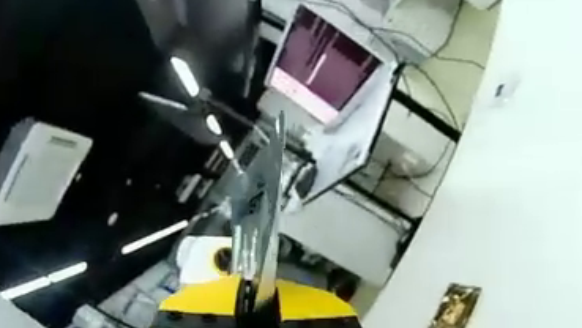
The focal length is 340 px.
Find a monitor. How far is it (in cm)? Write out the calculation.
Location: (320, 67)
Edge pixels: (281, 42), (357, 94)
Apparent size = √((357 - 281)² + (94 - 42)²) = 92 px
Physical size ≈ 21.6 cm
Depth = focal length × physical size / apparent size = 340 × 21.6 / 92 = 79.8 cm
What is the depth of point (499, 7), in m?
2.076
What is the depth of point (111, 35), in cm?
263.9
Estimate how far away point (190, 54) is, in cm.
97.6
